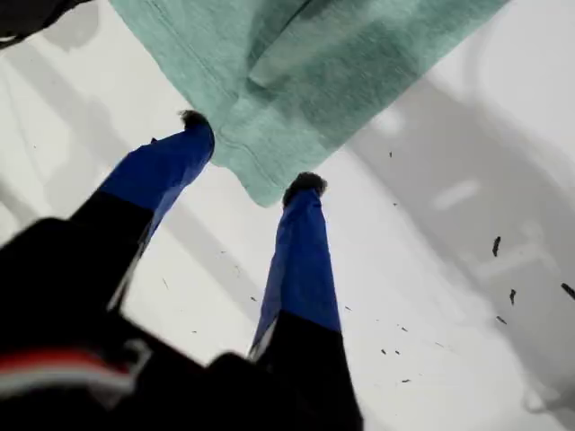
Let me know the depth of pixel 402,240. approx. 0.232 meters
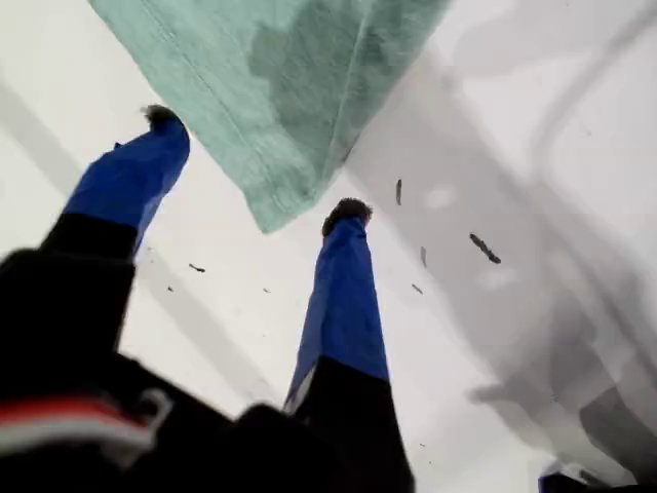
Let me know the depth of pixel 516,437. approx. 0.241 meters
